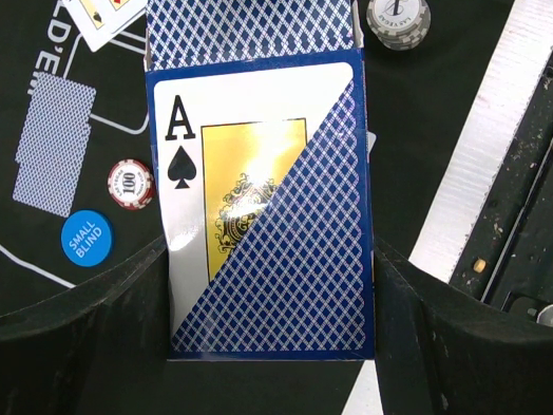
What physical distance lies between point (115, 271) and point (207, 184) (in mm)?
35

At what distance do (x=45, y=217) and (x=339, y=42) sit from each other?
363mm

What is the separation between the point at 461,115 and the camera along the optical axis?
309 millimetres

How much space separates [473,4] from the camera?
303 millimetres

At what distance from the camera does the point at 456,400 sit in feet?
0.218

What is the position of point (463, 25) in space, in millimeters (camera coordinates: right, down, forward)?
(144, -139, 305)

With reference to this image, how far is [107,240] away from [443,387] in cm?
35.0

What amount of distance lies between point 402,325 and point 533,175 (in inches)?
10.85

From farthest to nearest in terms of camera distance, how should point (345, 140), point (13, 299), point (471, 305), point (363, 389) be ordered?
point (13, 299) > point (363, 389) > point (345, 140) > point (471, 305)

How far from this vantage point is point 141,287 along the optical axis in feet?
0.336

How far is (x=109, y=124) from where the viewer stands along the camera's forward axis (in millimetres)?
371

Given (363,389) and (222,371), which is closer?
(363,389)

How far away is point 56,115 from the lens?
0.381 meters

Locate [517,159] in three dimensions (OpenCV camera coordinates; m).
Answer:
(0.184, -0.036, 0.305)

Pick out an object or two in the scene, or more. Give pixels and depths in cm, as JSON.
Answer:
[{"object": "blue small blind button", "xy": [87, 239], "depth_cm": 37.6}, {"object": "deck box", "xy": [263, 210], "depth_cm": 12.0}, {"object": "red chip", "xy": [130, 184], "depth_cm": 35.8}]

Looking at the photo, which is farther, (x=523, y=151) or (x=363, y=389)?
(x=363, y=389)

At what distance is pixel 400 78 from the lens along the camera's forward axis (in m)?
0.317

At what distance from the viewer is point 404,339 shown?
0.292 ft
